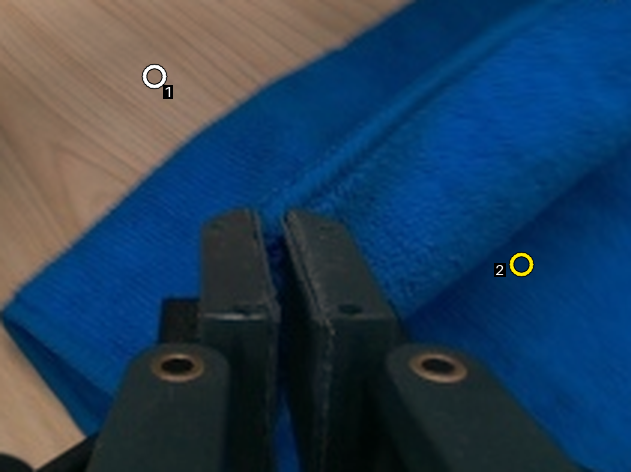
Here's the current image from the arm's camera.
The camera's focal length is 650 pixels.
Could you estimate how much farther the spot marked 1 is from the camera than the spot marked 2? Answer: The spot marked 1 is farther from the camera than the spot marked 2 by 4.7 centimetres.
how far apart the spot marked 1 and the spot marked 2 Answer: The actual distance between the spot marked 1 and the spot marked 2 is close to 14.3 centimetres.
